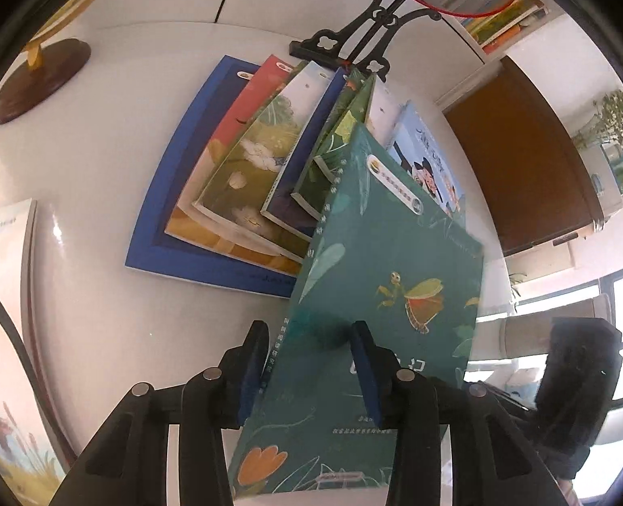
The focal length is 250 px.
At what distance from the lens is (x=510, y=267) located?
1.20m

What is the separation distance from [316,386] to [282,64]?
0.895 feet

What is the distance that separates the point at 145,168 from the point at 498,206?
1.722 ft

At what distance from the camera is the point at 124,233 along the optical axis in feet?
0.35

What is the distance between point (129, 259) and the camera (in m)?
0.10

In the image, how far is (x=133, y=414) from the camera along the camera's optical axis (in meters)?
0.05

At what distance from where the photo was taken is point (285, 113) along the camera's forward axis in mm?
159

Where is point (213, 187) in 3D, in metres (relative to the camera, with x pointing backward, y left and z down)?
(-0.122, 0.052, -0.035)

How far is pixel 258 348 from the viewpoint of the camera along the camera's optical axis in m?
0.09

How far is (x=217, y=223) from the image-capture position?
0.12 m

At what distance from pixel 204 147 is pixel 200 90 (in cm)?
7.3

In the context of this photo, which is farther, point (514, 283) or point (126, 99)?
point (514, 283)

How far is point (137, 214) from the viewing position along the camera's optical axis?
11.5 centimetres

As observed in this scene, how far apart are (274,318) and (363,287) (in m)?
0.05

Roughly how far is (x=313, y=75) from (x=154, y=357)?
260 mm

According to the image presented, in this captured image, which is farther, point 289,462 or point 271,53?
point 271,53

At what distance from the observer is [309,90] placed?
0.601ft

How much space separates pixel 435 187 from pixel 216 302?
0.21 meters

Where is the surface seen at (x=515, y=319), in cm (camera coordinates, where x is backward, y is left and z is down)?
(-27.1, -31.1, 9.6)

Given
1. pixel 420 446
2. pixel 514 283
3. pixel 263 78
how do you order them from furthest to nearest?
pixel 514 283, pixel 263 78, pixel 420 446

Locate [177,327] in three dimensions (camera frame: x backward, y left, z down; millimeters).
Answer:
(-109, 68, 37)

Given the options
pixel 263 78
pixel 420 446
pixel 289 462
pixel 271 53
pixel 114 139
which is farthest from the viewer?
pixel 271 53

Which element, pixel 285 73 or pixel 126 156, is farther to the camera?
pixel 285 73
